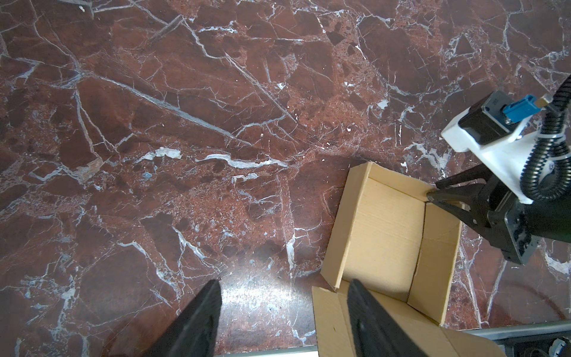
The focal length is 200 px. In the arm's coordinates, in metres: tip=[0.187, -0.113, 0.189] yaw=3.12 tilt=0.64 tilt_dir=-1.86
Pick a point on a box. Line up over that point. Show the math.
Box: at (395, 238)
Going straight down, the gripper lands at: (256, 239)
Error right in the picture ≈ 0.214 m
Error up in the picture ≈ -0.004 m
Picture right, in the arm's axes = (cos(yaw), sin(yaw)) = (cos(3.12), sin(3.12)) = (-1.000, 0.022)
Picture up, in the arm's axes = (-sin(yaw), cos(yaw)) = (-0.022, -1.000)
Move = error right · picture right + error up · picture up = 0.214 · (-1.000, 0.022) + (-0.004) · (-0.022, -1.000) = (-0.214, 0.009) m
Goal = tip + move = (0.187, -0.113) + (-0.214, 0.009) = (-0.027, -0.104) m
Distance to move = √((-0.214)² + 0.009²) = 0.214 m
Lined up before the move (within 0.02 m)? 0.214 ≥ 0.02, so no
